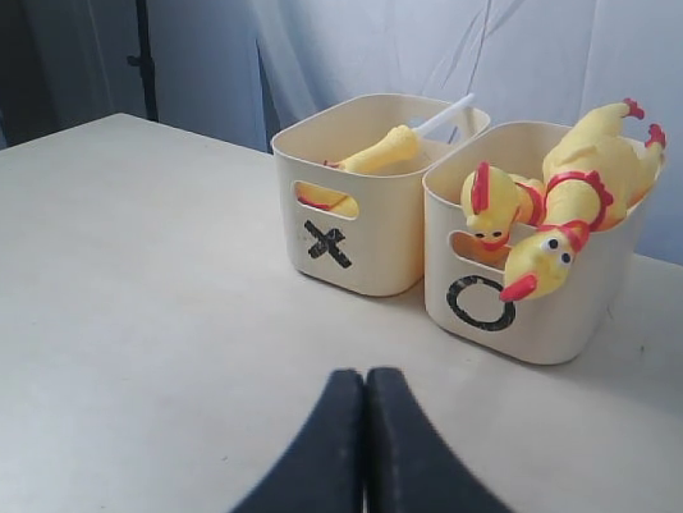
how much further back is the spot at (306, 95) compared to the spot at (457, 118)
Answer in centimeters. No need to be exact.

43

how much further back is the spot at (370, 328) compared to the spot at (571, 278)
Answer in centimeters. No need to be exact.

12

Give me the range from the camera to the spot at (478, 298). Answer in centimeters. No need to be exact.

56

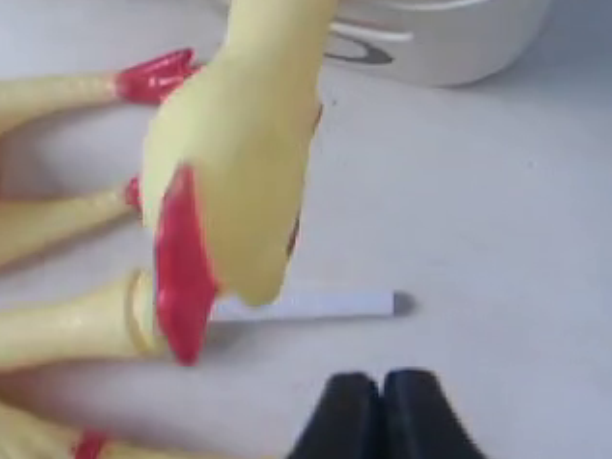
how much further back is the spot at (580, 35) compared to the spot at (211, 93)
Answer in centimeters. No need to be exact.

19

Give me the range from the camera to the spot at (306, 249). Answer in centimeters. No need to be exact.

42

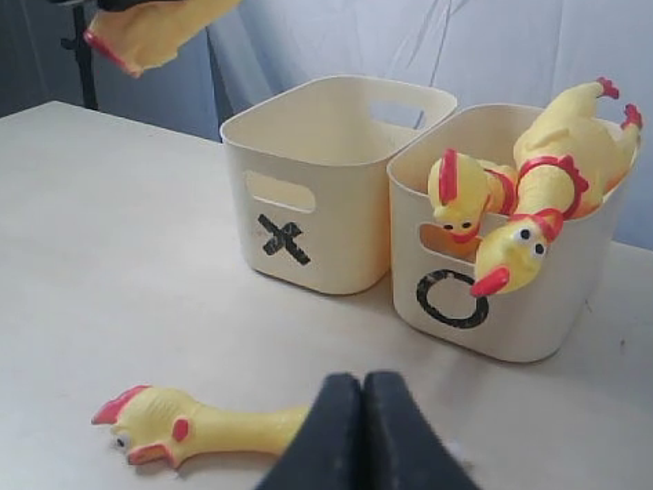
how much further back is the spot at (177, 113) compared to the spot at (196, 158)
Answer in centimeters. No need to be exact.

44

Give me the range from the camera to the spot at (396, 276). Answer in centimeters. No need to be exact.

60

